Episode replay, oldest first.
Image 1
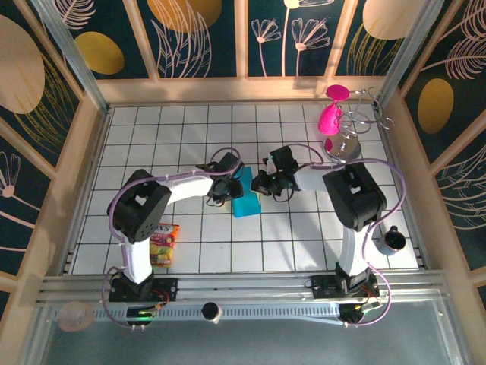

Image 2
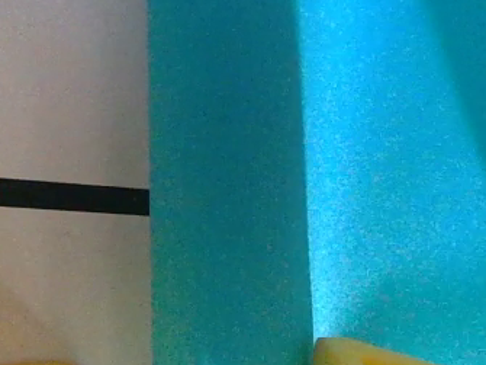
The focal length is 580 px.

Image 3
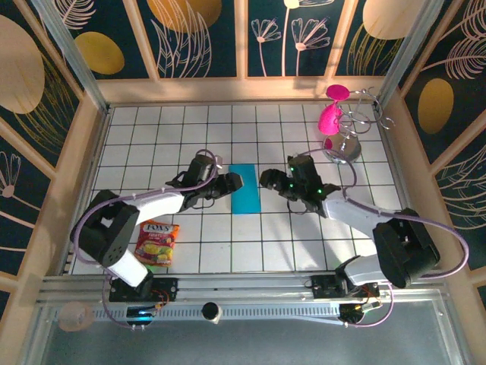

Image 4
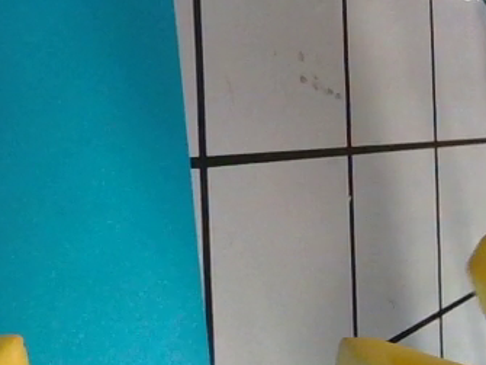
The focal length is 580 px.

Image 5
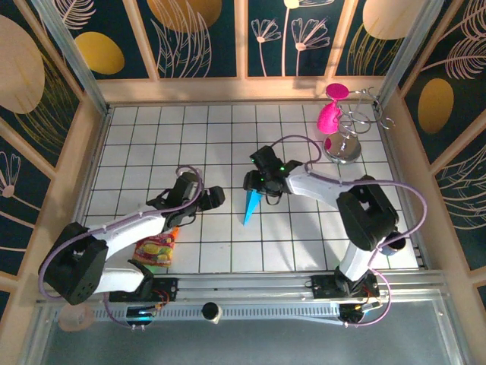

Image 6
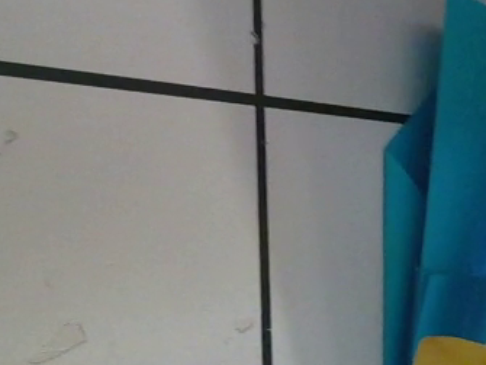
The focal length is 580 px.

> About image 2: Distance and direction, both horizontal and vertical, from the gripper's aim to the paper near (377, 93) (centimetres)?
2.7 cm to the right and 4.5 cm up
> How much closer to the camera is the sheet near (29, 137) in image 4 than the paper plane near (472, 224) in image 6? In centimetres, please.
6.0 cm
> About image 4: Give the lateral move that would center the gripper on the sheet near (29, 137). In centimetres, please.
4.0 cm to the left
